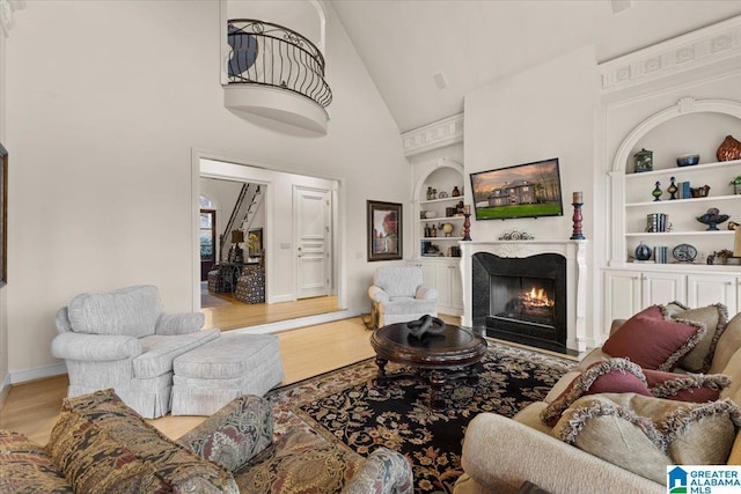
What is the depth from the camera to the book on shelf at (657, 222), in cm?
396.5
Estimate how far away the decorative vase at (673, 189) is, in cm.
391.0
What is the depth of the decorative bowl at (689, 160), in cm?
376.4
